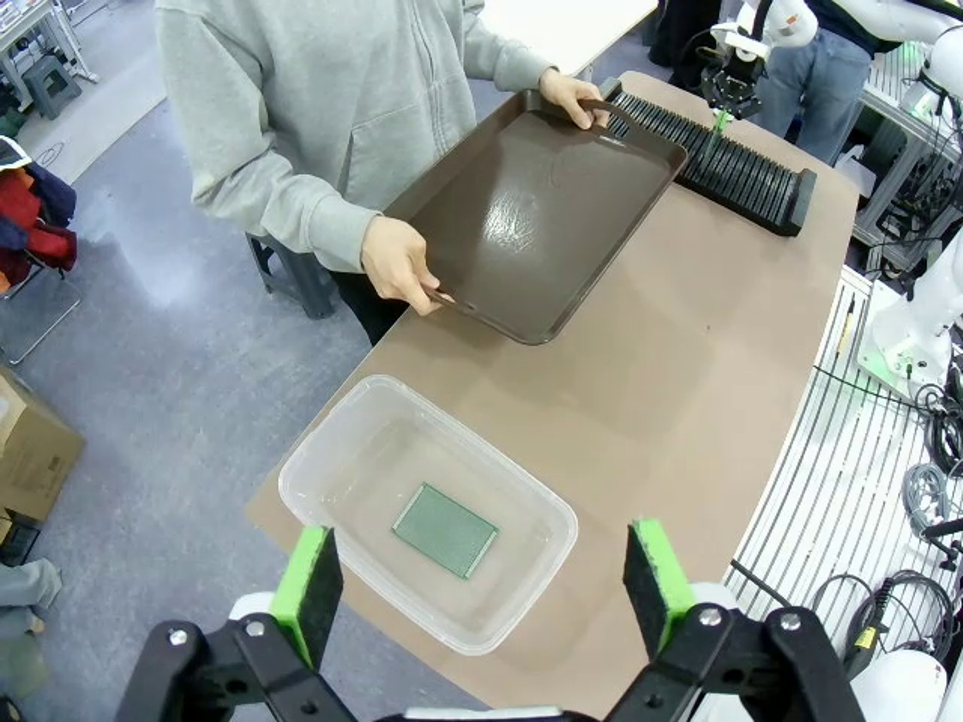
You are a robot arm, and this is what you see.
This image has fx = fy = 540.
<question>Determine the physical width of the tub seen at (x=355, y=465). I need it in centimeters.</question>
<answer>My estimate is 21.2 cm.</answer>
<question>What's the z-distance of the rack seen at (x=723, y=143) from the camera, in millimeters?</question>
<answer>It's about 954 mm away.</answer>
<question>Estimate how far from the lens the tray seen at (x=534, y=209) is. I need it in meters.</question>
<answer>Roughly 0.695 m from the viewpoint.</answer>
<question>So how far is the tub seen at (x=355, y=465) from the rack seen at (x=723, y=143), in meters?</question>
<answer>It comes to 0.909 m.</answer>
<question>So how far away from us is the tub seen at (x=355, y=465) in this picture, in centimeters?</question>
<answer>About 72.1 cm from the camera.</answer>
